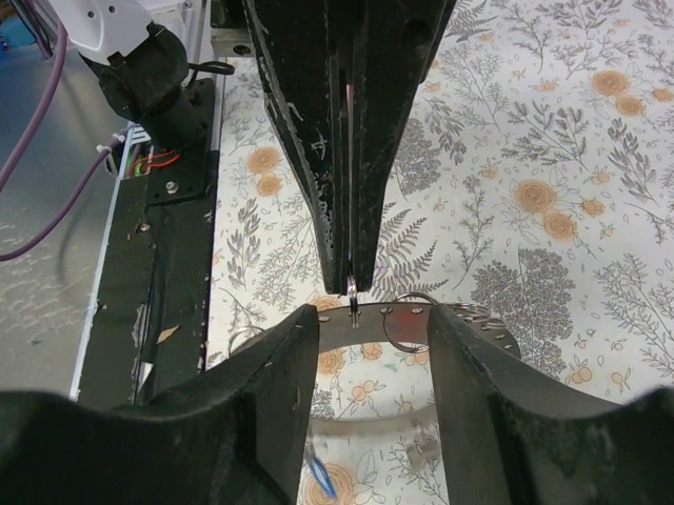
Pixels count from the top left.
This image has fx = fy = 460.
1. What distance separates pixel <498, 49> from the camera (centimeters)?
55.1 centimeters
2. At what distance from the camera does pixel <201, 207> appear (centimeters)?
52.4 centimeters
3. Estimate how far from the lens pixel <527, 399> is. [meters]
0.070 meters
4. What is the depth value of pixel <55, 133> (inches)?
25.6 inches
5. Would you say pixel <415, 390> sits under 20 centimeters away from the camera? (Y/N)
N
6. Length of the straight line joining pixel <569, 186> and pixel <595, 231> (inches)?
2.2 inches
